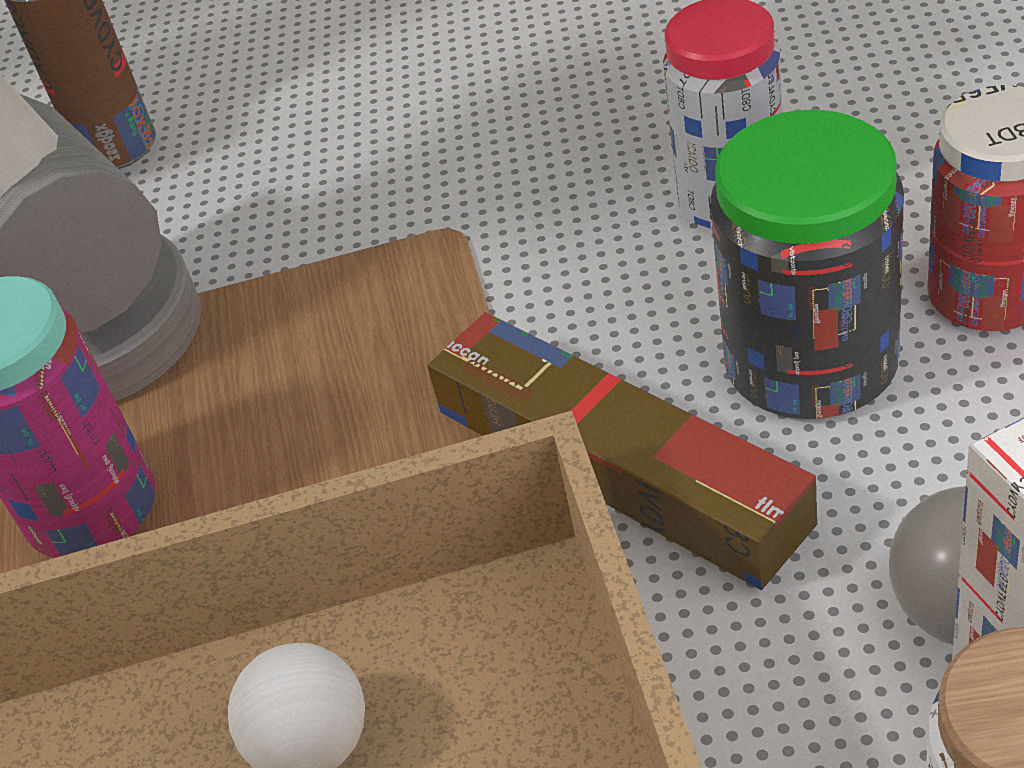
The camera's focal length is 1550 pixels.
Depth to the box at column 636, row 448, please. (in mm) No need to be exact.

707

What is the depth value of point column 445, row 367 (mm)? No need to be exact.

763

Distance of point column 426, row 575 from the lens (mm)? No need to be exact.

715

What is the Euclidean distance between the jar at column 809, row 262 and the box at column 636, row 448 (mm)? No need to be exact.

115

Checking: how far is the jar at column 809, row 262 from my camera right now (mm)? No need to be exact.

673

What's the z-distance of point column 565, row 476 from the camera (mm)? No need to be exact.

668

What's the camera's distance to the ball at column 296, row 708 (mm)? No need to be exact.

618

